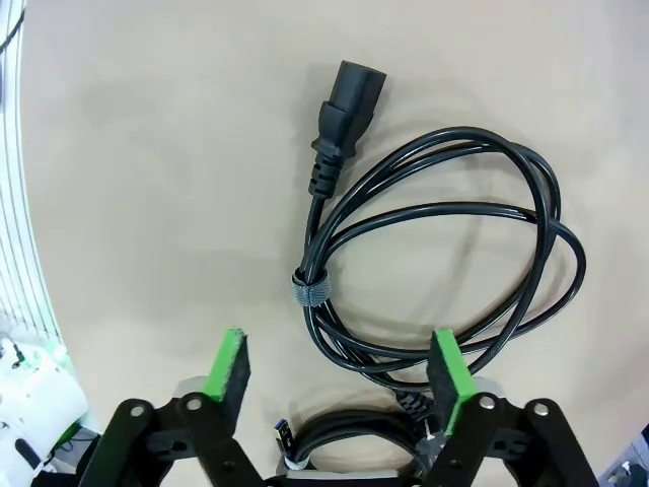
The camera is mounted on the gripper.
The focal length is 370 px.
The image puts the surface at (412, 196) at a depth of 17.9 cm.
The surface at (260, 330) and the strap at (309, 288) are 6.4 cm apart.
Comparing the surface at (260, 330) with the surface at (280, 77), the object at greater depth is the surface at (260, 330).
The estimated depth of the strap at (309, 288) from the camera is 18.0 cm.
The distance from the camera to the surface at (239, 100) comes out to 16.6 cm.
